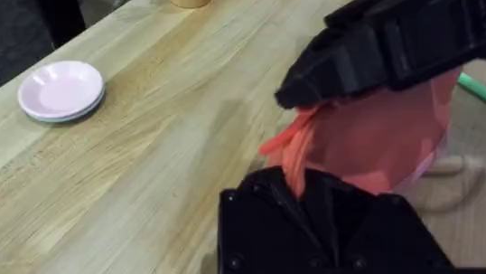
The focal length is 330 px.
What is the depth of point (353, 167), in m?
0.211
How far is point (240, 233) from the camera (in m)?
0.140
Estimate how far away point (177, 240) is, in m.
0.249
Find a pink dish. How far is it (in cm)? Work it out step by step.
Position in the image: (61, 88)
Endpoints: (19, 102), (103, 81)
Apparent size = sqrt((103 - 19)**2 + (102 - 81)**2) = 87 px
Physical size ~ 7.9 cm
Distance from the camera = focal length * physical size / apparent size = 330 * 7.9 / 87 = 30.0 cm
